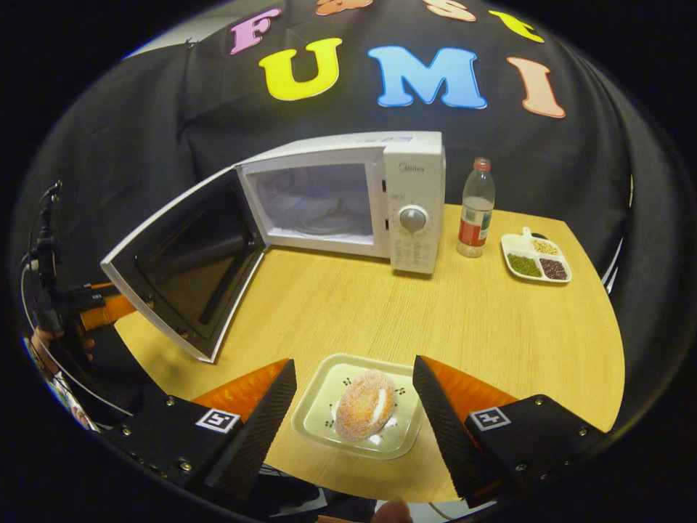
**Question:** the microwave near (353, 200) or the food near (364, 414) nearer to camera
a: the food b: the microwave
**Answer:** a

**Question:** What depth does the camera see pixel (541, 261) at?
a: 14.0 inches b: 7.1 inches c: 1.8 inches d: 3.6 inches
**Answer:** a

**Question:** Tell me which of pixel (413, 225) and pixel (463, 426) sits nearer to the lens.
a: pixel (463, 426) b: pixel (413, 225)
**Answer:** a

